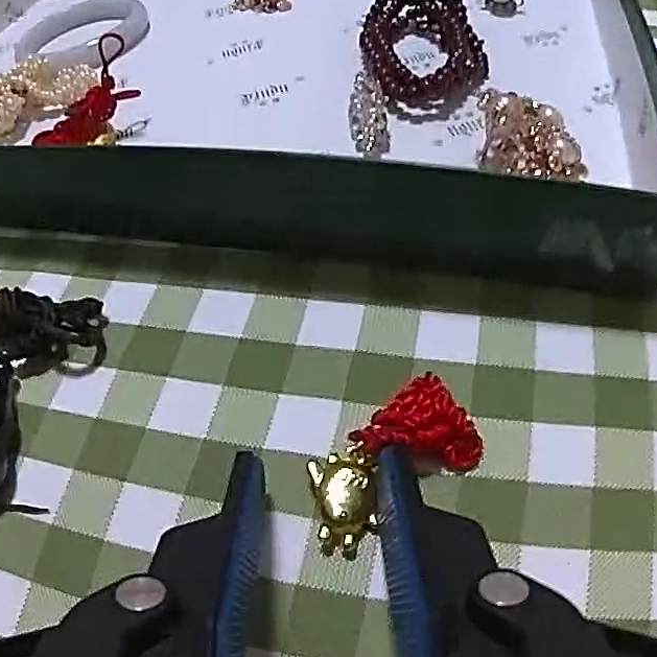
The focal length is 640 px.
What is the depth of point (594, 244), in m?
0.143
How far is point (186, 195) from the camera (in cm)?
16.5
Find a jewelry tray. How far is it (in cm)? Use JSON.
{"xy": [241, 155], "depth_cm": 14.8}
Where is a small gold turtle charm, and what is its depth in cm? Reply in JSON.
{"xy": [339, 480], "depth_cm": 12.7}
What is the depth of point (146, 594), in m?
0.076
